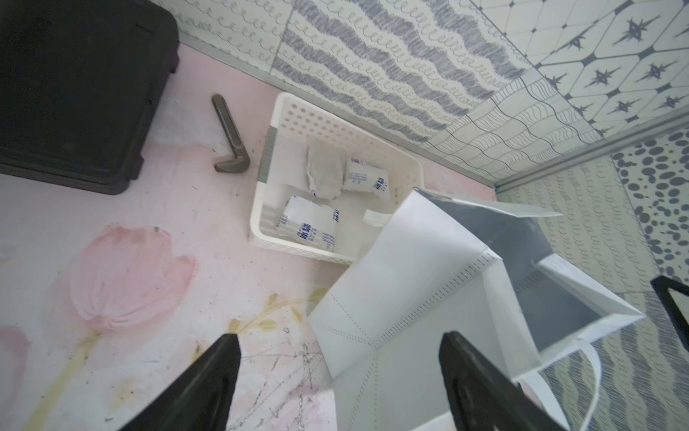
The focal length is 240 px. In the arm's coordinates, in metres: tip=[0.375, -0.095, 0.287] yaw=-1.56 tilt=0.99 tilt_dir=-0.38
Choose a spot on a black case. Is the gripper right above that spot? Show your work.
Black case: pixel (74, 93)
Where the gripper would land: (232, 331)
Gap right in the image ~ -0.191 m
Gap up in the image ~ 0.203 m
Image right, in the arm's axes = (cos(yaw), sin(yaw)) = (cos(-1.56), sin(-1.56)) = (0.011, -1.000)
Image up, in the arm's axes = (-sin(yaw), cos(yaw)) = (1.000, 0.011)
Move = gap right * image right + gap up * image up = -0.191 * (0.011, -1.000) + 0.203 * (1.000, 0.011) = (0.201, 0.193) m
New position = tip + move = (0.375, -0.095) + (0.201, 0.193) = (0.576, 0.098) m
Length of the move = sqrt(0.201**2 + 0.193**2) = 0.279 m
Lined up (within 0.02 m)? 0.279 >= 0.02, so no
